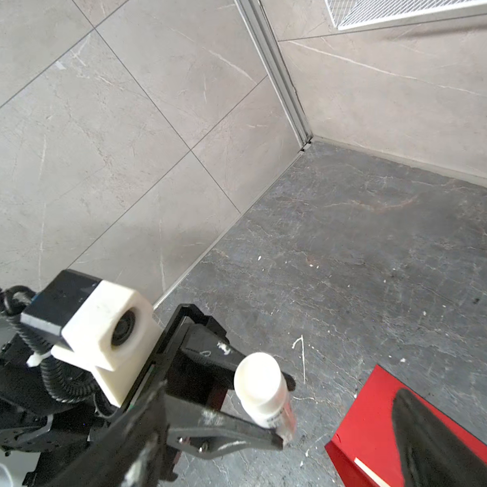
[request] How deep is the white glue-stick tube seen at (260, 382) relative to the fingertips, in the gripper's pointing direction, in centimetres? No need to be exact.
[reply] 3 centimetres
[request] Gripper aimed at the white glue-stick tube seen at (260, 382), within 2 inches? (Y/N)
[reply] Y
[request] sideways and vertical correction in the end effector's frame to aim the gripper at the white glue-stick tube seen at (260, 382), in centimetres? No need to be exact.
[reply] left 1 centimetre; down 3 centimetres
